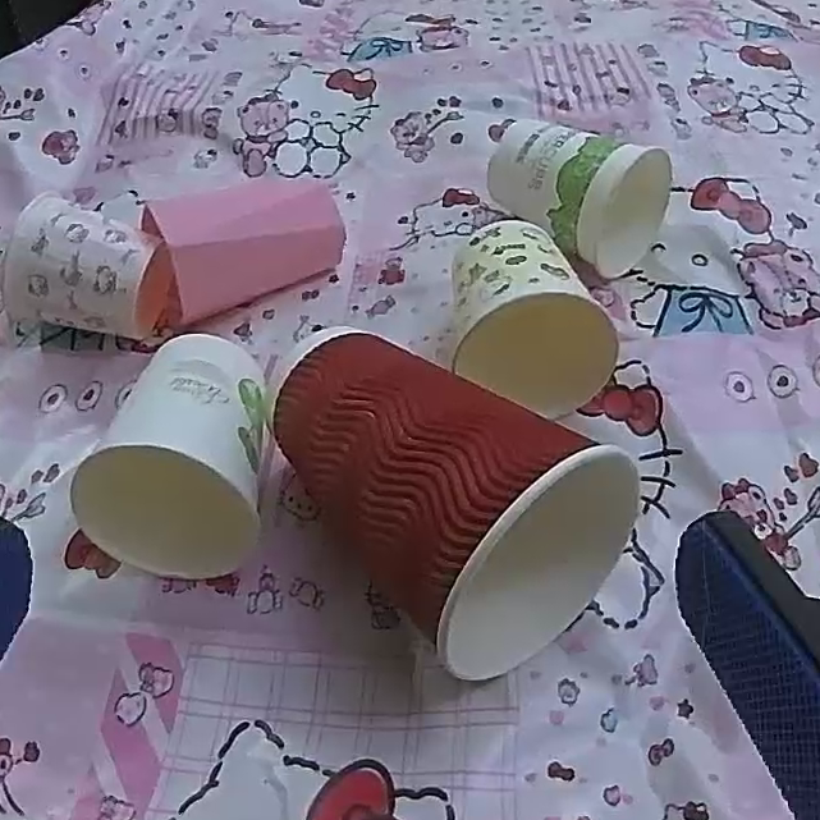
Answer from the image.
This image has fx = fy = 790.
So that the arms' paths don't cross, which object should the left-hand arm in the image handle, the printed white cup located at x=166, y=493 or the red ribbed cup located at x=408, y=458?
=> The printed white cup
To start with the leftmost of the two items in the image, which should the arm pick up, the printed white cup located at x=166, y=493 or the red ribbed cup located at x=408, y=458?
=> The printed white cup
